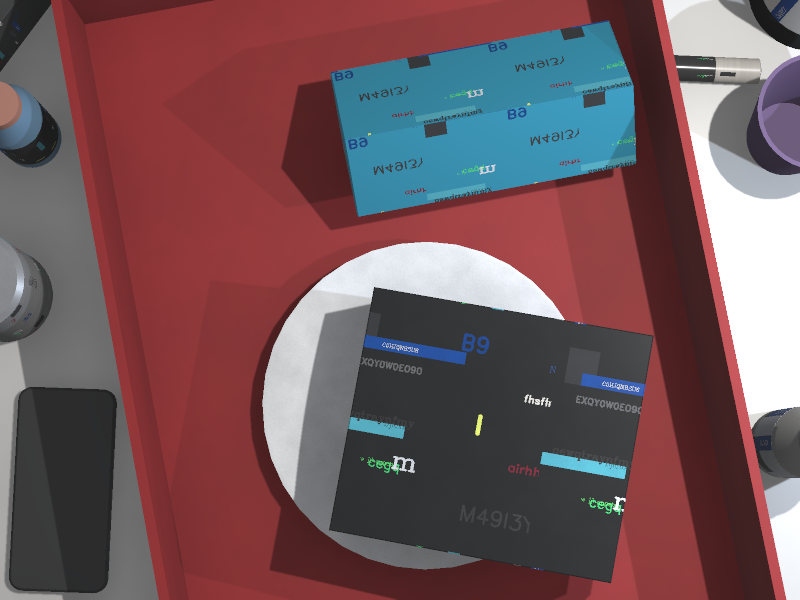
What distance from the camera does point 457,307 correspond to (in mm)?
1311

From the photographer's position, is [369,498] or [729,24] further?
[729,24]

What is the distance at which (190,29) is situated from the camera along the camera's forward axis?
1428mm

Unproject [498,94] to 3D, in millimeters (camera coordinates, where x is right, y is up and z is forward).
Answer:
(67, 139, 1334)

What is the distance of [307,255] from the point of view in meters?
1.414

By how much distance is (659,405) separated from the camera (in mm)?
1408

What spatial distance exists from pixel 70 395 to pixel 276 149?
22.9cm

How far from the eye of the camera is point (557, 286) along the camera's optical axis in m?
1.415

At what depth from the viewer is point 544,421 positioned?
1298 mm

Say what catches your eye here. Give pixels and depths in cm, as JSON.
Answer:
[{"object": "battery", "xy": [718, 69], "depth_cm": 141.4}]

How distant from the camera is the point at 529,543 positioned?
1291 millimetres

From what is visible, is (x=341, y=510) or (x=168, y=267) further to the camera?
(x=168, y=267)

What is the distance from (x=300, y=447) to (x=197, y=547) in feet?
0.336

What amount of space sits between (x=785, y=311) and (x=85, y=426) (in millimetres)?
507

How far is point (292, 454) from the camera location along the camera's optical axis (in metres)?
1.386

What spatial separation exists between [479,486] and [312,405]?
0.159 m

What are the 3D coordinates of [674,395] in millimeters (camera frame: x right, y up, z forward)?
(196, -68, 1409)
